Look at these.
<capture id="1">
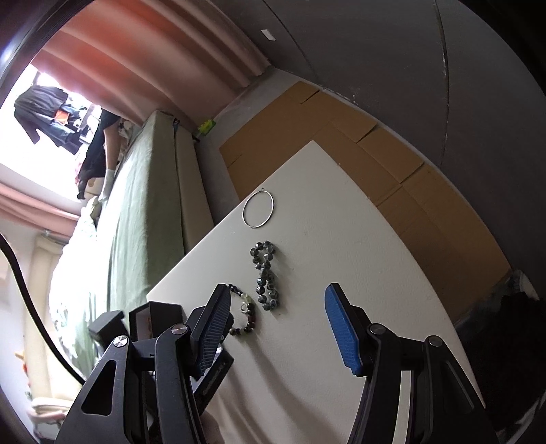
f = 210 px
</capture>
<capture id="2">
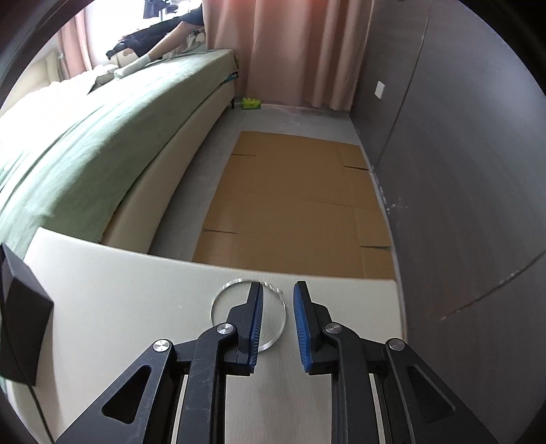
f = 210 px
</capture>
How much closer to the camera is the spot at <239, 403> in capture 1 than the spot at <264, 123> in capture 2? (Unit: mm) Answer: 918 mm
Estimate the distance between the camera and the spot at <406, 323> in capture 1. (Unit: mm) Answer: 136 mm
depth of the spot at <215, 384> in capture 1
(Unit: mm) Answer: 141 mm
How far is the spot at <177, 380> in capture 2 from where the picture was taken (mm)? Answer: 62 mm
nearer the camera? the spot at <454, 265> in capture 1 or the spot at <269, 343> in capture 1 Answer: the spot at <269, 343> in capture 1
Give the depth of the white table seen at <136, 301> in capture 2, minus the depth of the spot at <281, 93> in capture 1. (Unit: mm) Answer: -924 mm
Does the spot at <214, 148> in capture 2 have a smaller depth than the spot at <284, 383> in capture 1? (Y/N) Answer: N
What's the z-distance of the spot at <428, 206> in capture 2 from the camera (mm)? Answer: 499 mm
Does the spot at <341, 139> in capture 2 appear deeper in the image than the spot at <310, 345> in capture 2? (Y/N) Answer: Y
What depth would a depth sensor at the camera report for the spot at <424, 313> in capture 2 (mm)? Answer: 455 mm
